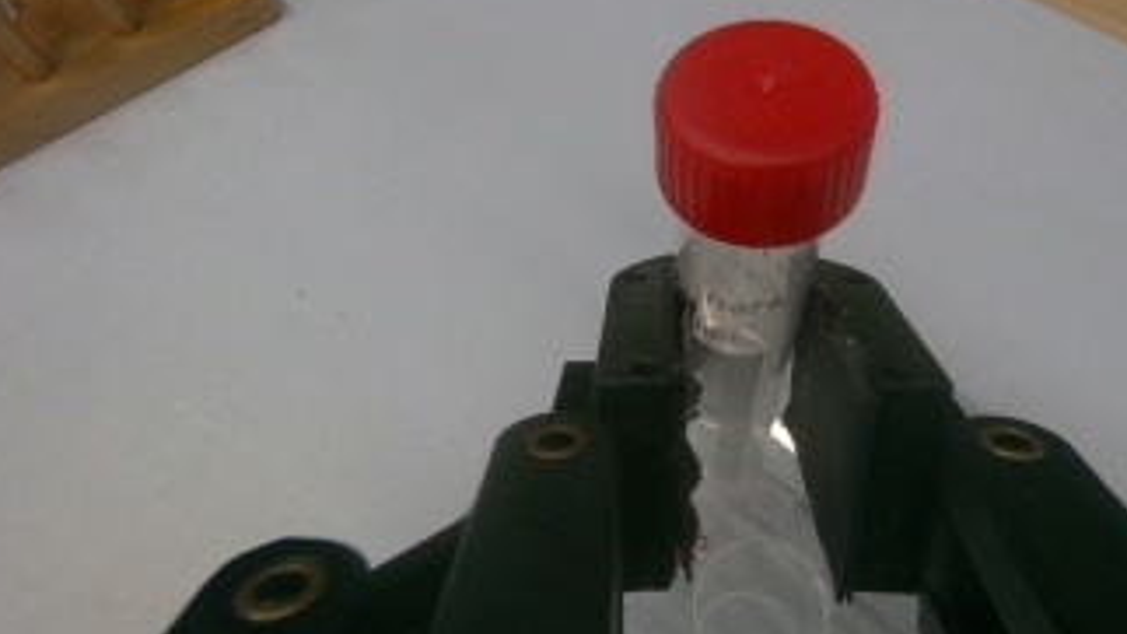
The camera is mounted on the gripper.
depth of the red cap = 5.7 centimetres.
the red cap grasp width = 1.6 centimetres.
